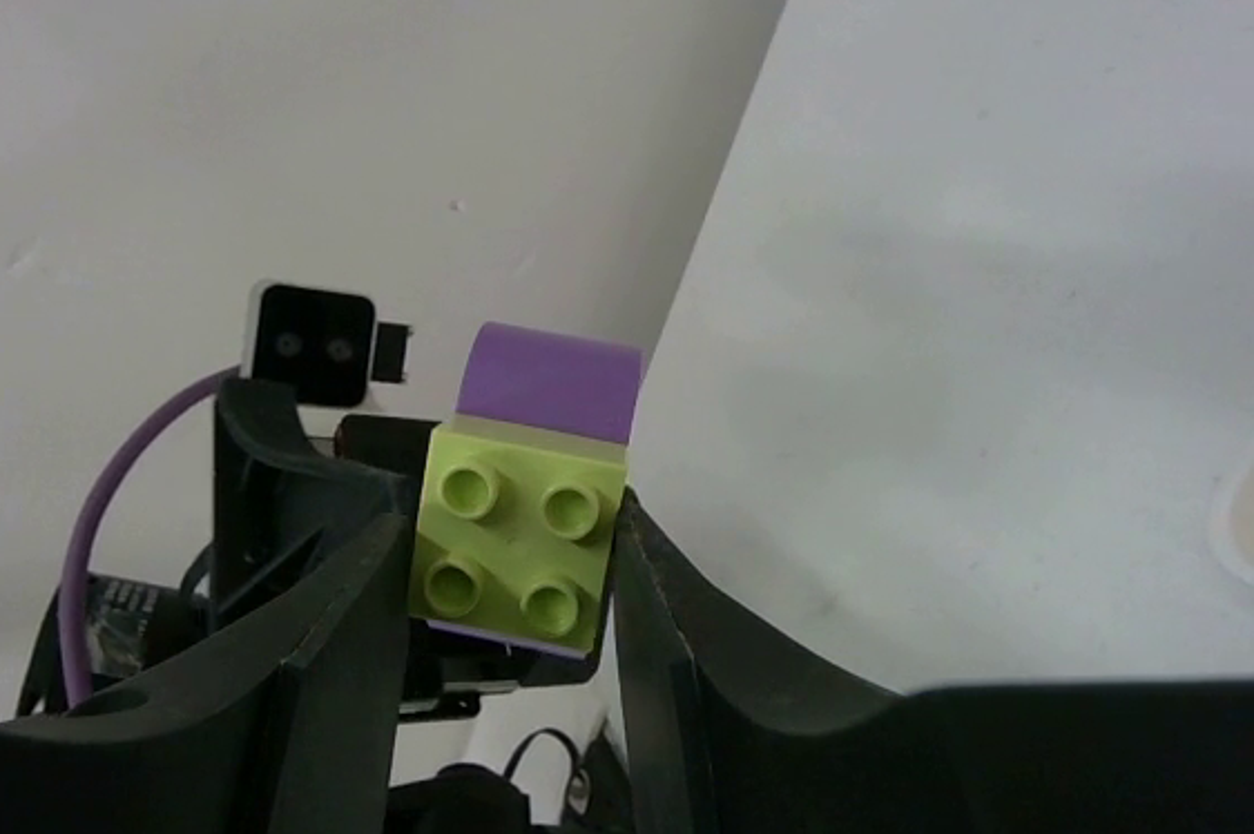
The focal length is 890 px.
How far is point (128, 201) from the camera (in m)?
0.60
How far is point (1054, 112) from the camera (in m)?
0.36
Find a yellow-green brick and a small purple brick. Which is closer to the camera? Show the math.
Yellow-green brick: pixel (518, 500), depth ≈ 13.6 cm
Small purple brick: pixel (532, 377), depth ≈ 15.7 cm
Compare the depths: 13.6 < 15.7
Answer: yellow-green brick
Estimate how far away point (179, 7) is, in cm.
58.0
